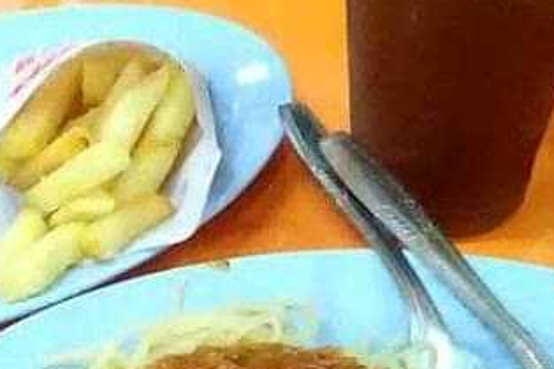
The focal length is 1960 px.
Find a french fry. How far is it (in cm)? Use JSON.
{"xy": [78, 176], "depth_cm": 59.3}
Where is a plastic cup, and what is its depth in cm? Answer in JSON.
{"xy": [472, 2], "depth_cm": 54.8}
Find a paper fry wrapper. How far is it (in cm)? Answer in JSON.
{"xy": [20, 92], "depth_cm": 62.0}
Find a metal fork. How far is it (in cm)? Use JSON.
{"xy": [400, 269], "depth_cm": 55.9}
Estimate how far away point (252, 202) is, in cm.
62.1
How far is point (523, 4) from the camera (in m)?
0.548
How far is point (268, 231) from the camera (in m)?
0.610
